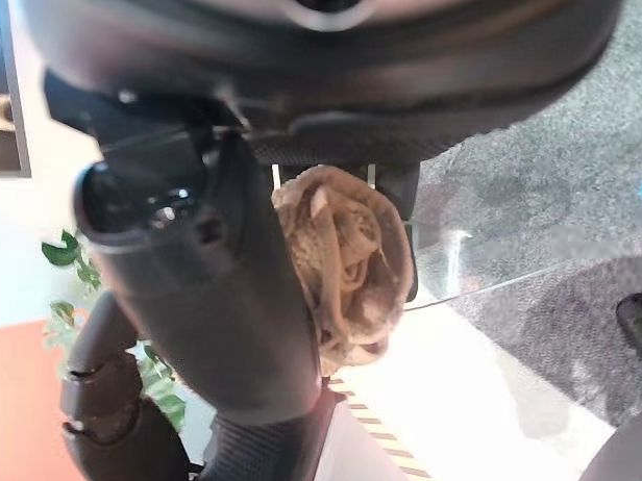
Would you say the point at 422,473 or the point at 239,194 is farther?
the point at 422,473

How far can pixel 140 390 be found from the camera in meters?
0.156

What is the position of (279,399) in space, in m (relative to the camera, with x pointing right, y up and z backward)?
(-0.012, -0.044, -0.087)

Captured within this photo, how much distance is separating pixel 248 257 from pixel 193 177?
0.063ft

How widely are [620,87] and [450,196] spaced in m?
0.300

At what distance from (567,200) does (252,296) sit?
2.049 ft

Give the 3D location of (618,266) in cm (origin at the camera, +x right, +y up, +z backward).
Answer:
(45.1, -3.9, -48.6)

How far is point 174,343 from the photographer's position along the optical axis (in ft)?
0.230

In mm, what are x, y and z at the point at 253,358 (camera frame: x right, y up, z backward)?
(-17, -30, -78)

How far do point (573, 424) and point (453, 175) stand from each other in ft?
1.666

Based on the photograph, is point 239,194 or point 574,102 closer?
point 239,194

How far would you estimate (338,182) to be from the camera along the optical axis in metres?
0.088

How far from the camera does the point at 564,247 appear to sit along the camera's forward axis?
0.538m

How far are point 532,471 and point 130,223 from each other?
854mm

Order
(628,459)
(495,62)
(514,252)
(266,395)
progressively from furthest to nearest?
(514,252)
(628,459)
(266,395)
(495,62)

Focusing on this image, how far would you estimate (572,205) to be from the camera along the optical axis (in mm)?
524

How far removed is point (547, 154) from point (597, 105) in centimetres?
8.8

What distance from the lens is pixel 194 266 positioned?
0.201ft

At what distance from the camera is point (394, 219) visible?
3.50 inches

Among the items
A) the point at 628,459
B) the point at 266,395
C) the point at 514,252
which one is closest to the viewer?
the point at 266,395

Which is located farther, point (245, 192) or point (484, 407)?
point (484, 407)

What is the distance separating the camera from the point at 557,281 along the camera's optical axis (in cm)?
55.2

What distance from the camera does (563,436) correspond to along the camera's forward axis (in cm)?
56.7
